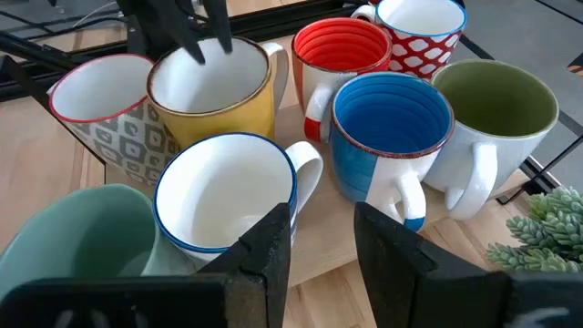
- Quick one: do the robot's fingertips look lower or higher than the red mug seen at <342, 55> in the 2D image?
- In the 2D image, the robot's fingertips appear lower than the red mug seen at <342, 55>.
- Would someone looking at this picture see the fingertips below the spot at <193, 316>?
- No.
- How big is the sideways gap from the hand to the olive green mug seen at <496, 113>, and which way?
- Roughly 0.172 m right.
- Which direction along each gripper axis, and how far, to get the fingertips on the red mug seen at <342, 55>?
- It's 0.035 m right, 0.055 m up and 0.226 m forward in the gripper's frame.
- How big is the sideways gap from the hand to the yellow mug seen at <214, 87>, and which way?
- Roughly 0.082 m left.
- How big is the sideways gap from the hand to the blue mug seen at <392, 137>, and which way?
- Roughly 0.073 m right.
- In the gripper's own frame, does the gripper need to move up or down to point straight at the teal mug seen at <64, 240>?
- The gripper should go down.
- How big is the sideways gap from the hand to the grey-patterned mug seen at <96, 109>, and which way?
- Roughly 0.189 m left.
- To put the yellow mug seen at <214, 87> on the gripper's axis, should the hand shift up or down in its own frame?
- Move the gripper up.
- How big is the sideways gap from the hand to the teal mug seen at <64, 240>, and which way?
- Roughly 0.164 m left.
